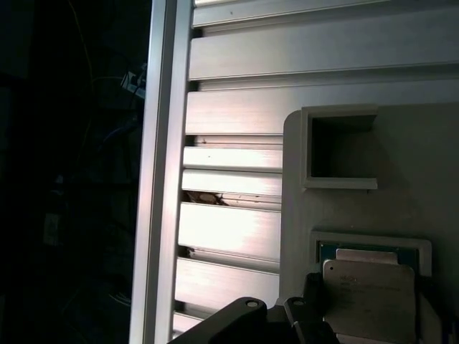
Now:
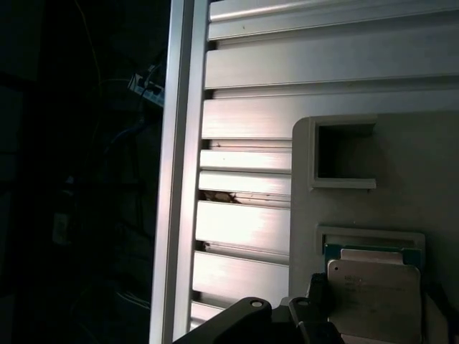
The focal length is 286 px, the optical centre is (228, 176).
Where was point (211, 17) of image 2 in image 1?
[196, 2]
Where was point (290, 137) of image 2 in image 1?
[281, 133]
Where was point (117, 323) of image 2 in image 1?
[109, 326]
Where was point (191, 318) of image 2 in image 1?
[174, 330]
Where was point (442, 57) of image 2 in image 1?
[447, 44]
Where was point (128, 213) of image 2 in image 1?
[121, 213]
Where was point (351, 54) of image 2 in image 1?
[348, 41]
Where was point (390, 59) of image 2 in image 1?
[390, 46]
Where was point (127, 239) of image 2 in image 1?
[119, 239]
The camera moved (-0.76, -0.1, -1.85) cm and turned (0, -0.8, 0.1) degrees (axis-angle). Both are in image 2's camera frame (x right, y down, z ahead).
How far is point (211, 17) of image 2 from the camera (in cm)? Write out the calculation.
Match in image 1: (196, 2)
Lens distortion: small
With the camera's turn undone = (196, 2) rotated by (0, 0.8, -0.1) degrees = (200, 2)
Parallax in y = 2 - 17 = -15 px
Pixels from centre = 2 - 176 = -174 px
Depth = (focal length * move down - pixels from centre * move ahead) / parallax = (286 * (-0.1) - (-174) * (-1.85)) / (-15) = (-28.6 - 321.9) / (-15) = -350.5 / (-15) = 23.4 cm
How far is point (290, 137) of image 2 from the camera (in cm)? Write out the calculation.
Match in image 1: (281, 133)
Lens distortion: small
With the camera's turn undone = (281, 133) rotated by (0, 0.8, -0.1) degrees = (285, 133)
Parallax in x = 285 - 290 = -5 px, too small to triangulate
Depth by eye ≈ 21.2 cm
